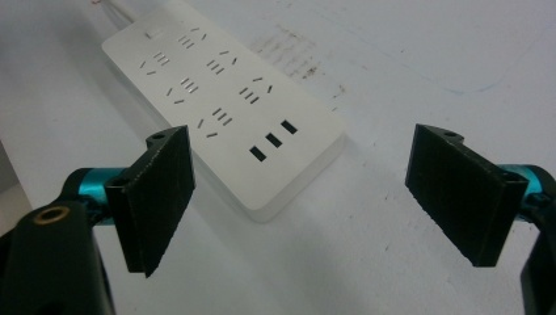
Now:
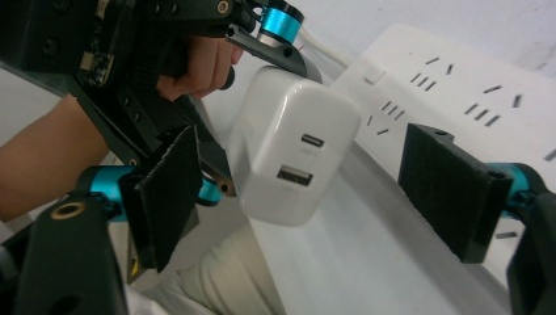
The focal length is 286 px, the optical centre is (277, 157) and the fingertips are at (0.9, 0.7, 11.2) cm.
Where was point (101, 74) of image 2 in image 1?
out of view
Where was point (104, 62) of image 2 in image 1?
out of view
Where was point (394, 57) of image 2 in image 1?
[169, 21]
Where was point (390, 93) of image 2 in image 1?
[162, 46]
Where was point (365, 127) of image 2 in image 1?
[138, 69]
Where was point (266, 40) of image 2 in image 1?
out of view
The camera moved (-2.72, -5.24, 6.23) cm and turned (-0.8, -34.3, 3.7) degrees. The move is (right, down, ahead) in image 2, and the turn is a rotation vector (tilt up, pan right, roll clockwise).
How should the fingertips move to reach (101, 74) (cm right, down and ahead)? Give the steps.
Match in image 1: out of view, so can't triangulate
Depth by eye ≈ 14.1 cm
Right of the camera = (x - centre x) * depth / focal length = (101 - 277) * 14.1 / 286 = -8.7 cm
Down from the camera = (y - centre y) * depth / focal length = (74 - 157) * 14.1 / 286 = -4.1 cm
Offset = (right, down, depth) - fingertips = (-8.7, -4.1, 14.1) - (0.9, 0.7, 11.2) = (-9.6, -4.8, 2.9) cm
Between the fingers? no
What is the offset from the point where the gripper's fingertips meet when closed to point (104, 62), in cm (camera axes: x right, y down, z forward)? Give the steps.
Match in image 1: out of view, so can't triangulate
Depth by eye ≈ 13.9 cm
Right of the camera = (x - centre x) * depth / focal length = (104 - 277) * 13.9 / 286 = -8.4 cm
Down from the camera = (y - centre y) * depth / focal length = (62 - 157) * 13.9 / 286 = -4.6 cm
Offset = (right, down, depth) - fingertips = (-8.4, -4.6, 13.9) - (0.9, 0.7, 11.2) = (-9.3, -5.3, 2.7) cm
Between the fingers? no
